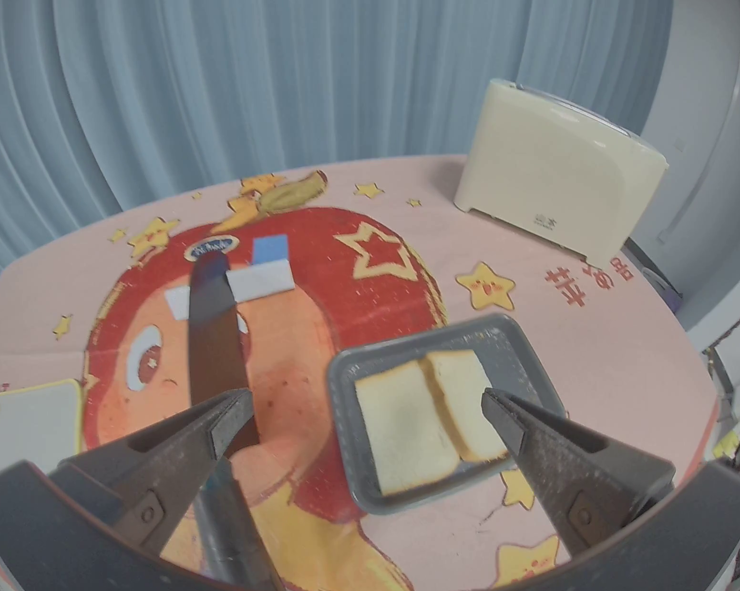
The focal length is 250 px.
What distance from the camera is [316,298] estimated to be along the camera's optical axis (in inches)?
8.56

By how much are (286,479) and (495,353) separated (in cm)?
17.5

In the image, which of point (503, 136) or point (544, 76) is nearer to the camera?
point (503, 136)

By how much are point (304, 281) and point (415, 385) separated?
0.134 metres

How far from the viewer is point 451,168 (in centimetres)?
38.8

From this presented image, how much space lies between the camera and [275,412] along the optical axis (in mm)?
159

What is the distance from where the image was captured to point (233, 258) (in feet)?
0.795

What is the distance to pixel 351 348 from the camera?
6.94 inches

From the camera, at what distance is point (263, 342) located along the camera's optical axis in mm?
189

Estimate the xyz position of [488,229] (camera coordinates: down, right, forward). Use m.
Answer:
(-0.081, 0.148, 0.290)

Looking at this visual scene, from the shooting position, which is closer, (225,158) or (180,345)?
(180,345)

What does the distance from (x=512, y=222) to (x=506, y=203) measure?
2.6cm

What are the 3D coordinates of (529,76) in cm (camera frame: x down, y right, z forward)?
(-94.5, 72.6, 73.9)

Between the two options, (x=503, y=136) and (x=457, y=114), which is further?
(x=457, y=114)

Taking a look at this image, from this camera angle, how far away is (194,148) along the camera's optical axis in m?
0.653

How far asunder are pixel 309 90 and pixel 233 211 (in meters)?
0.626

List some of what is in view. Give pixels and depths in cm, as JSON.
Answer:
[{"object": "bread", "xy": [415, 419], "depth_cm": 14.9}]

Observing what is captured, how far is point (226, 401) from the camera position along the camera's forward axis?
3.29 inches
